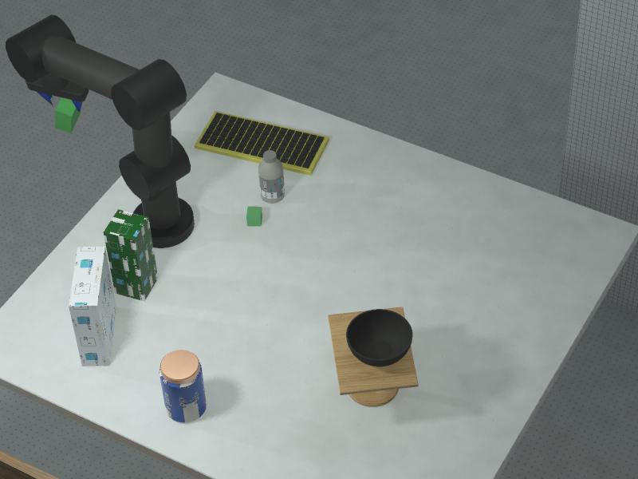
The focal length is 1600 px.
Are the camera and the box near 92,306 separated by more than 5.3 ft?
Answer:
Yep
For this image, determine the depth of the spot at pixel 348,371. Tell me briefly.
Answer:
10.6 ft or so.
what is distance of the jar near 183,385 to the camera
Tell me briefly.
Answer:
About 10.6 ft.
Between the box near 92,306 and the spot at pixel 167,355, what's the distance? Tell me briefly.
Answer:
Around 0.6 ft.
